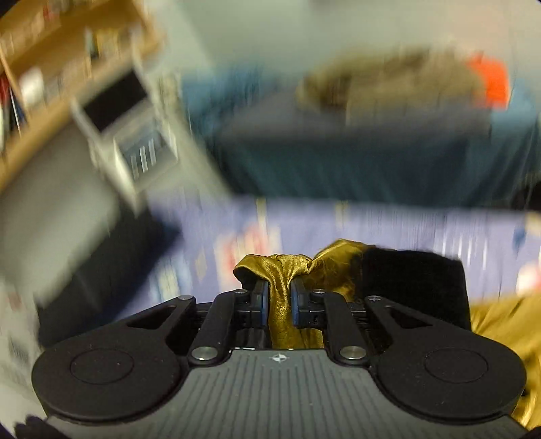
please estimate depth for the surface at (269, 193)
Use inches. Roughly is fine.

57 inches

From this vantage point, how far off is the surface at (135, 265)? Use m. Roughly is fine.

0.55 meters

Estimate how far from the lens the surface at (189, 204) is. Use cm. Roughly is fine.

84 centimeters

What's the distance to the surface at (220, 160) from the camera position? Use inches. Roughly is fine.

59 inches

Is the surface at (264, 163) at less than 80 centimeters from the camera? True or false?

False

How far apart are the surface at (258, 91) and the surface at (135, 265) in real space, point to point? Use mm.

1511 millimeters

